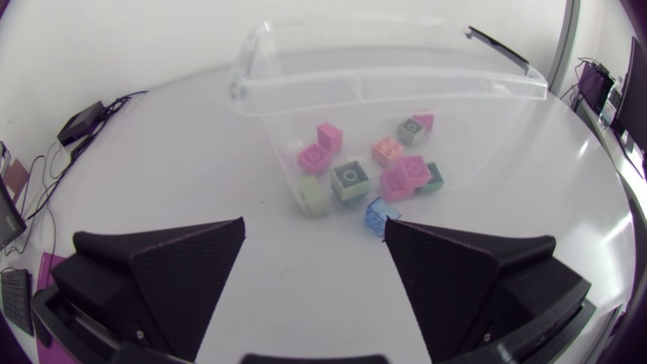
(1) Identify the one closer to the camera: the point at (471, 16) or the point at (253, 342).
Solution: The point at (253, 342).
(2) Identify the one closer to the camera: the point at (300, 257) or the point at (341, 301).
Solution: The point at (341, 301).
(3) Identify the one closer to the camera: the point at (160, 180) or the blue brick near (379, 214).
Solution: The blue brick near (379, 214).
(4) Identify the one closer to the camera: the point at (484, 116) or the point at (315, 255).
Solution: The point at (484, 116).
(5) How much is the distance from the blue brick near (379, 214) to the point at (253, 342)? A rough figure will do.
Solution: 180 millimetres.
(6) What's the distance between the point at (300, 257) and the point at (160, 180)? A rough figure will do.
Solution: 262 millimetres.
